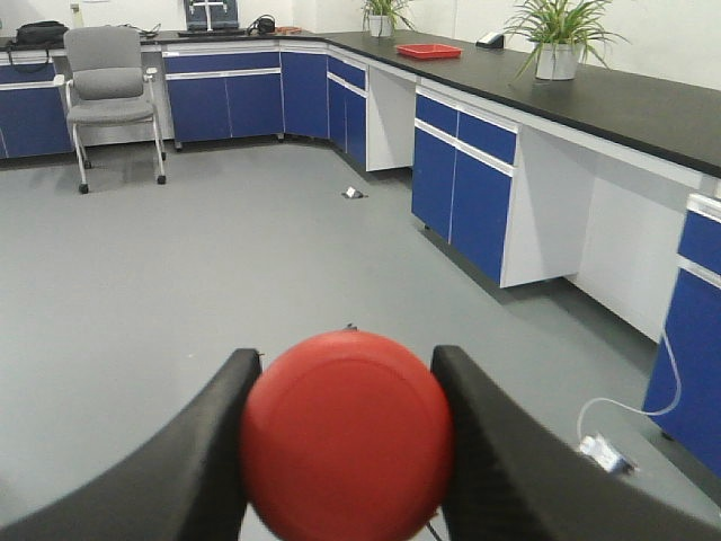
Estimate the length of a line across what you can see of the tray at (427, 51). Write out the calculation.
Actual size ≈ 31.1 cm
Edge pixels: (398, 51), (460, 51)
Apparent size = 460 - 398 = 62 px
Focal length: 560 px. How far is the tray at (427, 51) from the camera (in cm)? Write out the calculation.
Depth = focal length · actual size / apparent size = 560 · 31.1 / 62 = 280.9 cm
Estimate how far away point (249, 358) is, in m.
0.11
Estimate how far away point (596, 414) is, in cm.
156.8
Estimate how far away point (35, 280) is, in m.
2.29
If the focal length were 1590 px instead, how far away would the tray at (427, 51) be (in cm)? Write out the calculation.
Depth = focal length · actual size / apparent size = 1590 · 31.1 / 62 = 797.6 cm
